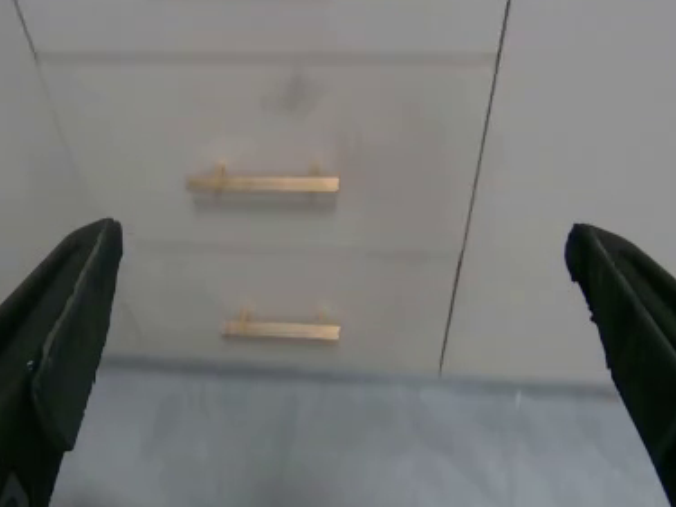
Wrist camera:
> Distance between the spot at (222, 394) and the spot at (341, 20) please
In cm, please. Use a full sentence.
The actual distance between the spot at (222, 394) and the spot at (341, 20) is close to 56.8 centimetres.
> Which of the two, the spot at (222, 394) or the spot at (341, 20), is further from the camera? Use a full sentence.
Ranking the spot at (222, 394) and the spot at (341, 20) by depth, the farther comes out as the spot at (222, 394).
> Is the gap between the camera and the spot at (274, 363) smaller than 140 centimetres? (Y/N)
Y.
